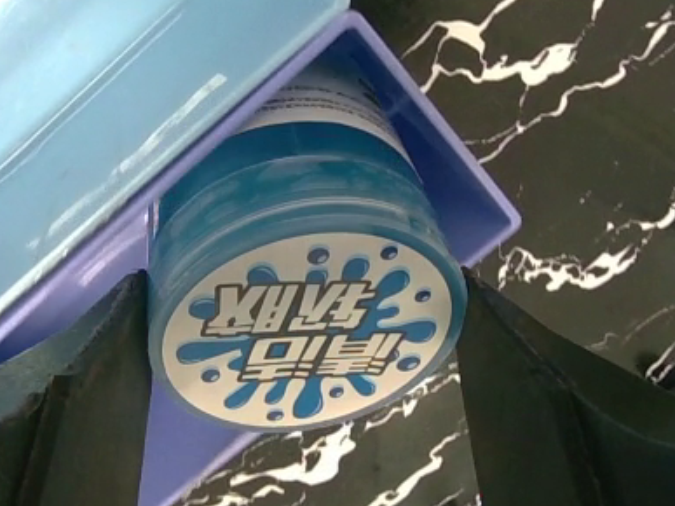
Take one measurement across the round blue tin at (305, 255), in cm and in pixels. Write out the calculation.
Real size: about 5.7 cm
Edge pixels: (150, 333), (425, 196)
Size in pixels = sqrt((425 - 150)^2 + (333 - 196)^2) = 307 px
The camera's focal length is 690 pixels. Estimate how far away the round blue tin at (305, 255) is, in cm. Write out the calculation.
Depth = focal length * real size / size in pixels = 690 * 5.7 / 307 = 12.8 cm
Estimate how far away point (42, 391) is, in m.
0.09
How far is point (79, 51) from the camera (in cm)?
18.6
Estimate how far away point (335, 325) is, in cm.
13.1
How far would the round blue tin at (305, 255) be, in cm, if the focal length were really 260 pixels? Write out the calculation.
Depth = focal length * real size / size in pixels = 260 * 5.7 / 307 = 4.8 cm
